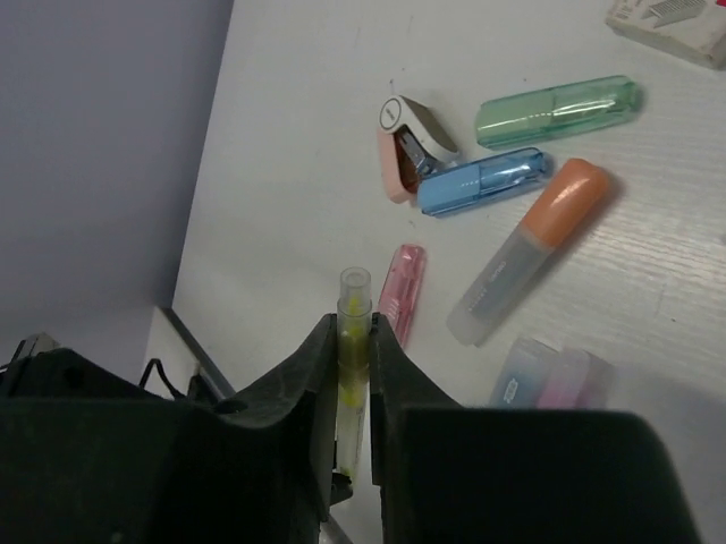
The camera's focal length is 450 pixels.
If I drew a straight line from the blue case @ (x=486, y=181) to the orange highlighter @ (x=533, y=244), how long would it be?
Options: 0.3 inches | 2.0 inches | 1.1 inches | 0.6 inches
2.0 inches
Can you see whether the pink stapler-like clip @ (x=408, y=143) or the spot at (x=245, y=358) is farther from the camera?
Options: the spot at (x=245, y=358) | the pink stapler-like clip @ (x=408, y=143)
the spot at (x=245, y=358)
Which object lies further away from the lens, the orange highlighter @ (x=533, y=244) or the spot at (x=237, y=104)?
Options: the orange highlighter @ (x=533, y=244) | the spot at (x=237, y=104)
the spot at (x=237, y=104)
Does the spot at (x=487, y=453) appear deeper in the image than the green case @ (x=556, y=109)?
Options: Yes | No
No
Of the blue case @ (x=486, y=181) and the white eraser @ (x=670, y=23), which has the smaller depth?
Options: the white eraser | the blue case
the white eraser
Compute the depth of the spot at (x=695, y=359) in camera coordinates.
Options: 7.2 inches | 15.7 inches
7.2 inches
Depth ordering question: the spot at (x=690, y=262) in front of the spot at (x=155, y=373) relative to the camera?
Options: Yes | No
Yes
